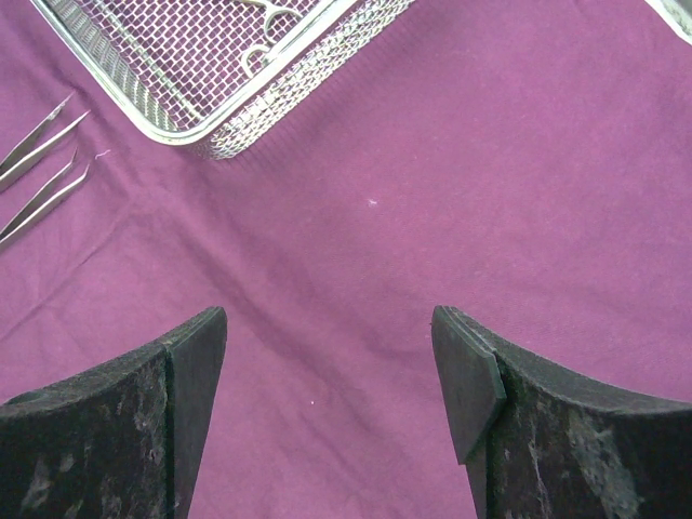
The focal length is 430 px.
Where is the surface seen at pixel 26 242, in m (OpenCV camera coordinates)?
(-0.214, -0.012, 0.280)

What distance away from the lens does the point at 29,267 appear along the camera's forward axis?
27.9 centimetres

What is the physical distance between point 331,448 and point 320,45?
0.232 m

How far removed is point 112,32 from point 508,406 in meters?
0.320

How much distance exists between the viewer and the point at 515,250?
25.9cm

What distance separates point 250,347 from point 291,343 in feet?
0.087

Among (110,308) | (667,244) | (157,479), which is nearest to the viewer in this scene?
(157,479)

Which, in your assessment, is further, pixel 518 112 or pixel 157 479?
pixel 518 112

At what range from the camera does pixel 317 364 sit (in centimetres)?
26.6

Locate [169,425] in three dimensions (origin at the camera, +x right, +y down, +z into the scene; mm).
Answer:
(-42, 39, 99)

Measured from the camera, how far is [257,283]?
26.8 cm

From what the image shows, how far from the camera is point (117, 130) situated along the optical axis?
0.274 m

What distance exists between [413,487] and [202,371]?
19.3 cm

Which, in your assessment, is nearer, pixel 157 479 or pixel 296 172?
pixel 157 479

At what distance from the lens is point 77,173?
0.277 metres

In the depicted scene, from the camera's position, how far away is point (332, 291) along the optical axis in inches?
10.47

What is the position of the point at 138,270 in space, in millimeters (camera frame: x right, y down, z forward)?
(-135, 6, 274)

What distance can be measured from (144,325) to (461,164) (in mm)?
226

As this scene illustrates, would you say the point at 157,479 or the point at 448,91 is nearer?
the point at 157,479

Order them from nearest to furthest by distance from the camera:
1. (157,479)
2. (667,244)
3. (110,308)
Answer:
(157,479), (667,244), (110,308)

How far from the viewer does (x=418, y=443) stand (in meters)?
0.261

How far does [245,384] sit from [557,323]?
7.71 inches

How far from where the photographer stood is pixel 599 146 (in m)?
0.256
